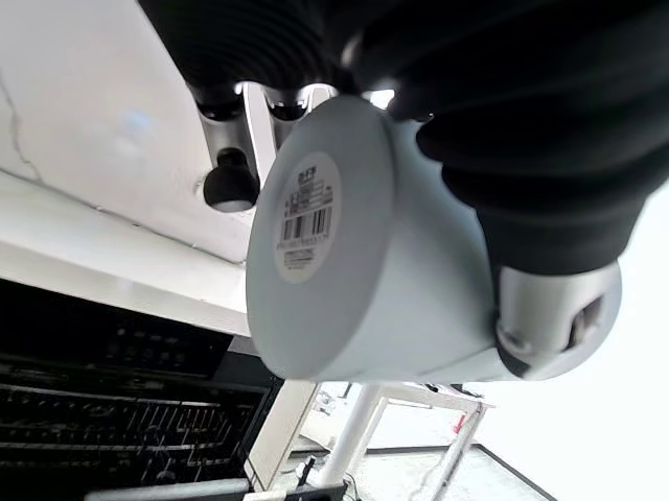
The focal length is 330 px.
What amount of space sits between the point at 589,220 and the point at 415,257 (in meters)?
0.031

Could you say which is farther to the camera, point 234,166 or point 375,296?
point 234,166

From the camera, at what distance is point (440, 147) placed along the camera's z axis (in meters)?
0.061

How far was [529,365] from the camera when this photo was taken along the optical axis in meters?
0.086

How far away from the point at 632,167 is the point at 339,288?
0.057 m

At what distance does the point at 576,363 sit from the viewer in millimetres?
81

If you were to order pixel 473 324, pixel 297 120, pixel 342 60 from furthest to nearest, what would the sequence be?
pixel 297 120
pixel 473 324
pixel 342 60

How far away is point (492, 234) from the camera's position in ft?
0.224

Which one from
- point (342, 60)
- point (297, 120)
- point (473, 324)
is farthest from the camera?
point (297, 120)

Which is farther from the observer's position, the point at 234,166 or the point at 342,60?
the point at 234,166

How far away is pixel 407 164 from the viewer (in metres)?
0.072

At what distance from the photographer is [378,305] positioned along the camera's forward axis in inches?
2.82

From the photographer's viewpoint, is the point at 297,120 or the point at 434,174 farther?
the point at 297,120

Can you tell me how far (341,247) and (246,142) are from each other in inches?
2.84

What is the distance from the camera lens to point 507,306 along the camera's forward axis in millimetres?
78

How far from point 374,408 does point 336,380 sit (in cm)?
81.9

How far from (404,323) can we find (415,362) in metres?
0.019

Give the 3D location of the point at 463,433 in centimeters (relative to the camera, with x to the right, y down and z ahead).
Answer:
(39.2, 53.2, 106.1)

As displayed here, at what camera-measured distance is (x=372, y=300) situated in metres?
0.071

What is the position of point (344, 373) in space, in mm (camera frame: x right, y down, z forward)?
(1, 27, 85)

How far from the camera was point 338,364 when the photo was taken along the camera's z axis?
81mm

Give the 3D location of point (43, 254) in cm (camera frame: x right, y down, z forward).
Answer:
(-34.6, -1.8, 37.7)

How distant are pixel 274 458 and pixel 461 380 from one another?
73.6 centimetres
